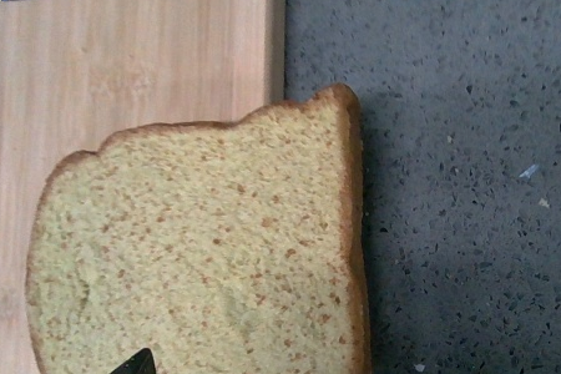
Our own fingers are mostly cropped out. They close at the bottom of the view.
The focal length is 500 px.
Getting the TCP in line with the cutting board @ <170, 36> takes 68 millimeters to the left and 44 millimeters up.
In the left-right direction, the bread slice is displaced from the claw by 50 millimeters to the left.
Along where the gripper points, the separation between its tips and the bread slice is 80 millimeters.
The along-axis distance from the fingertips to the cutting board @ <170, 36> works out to 149 millimeters.
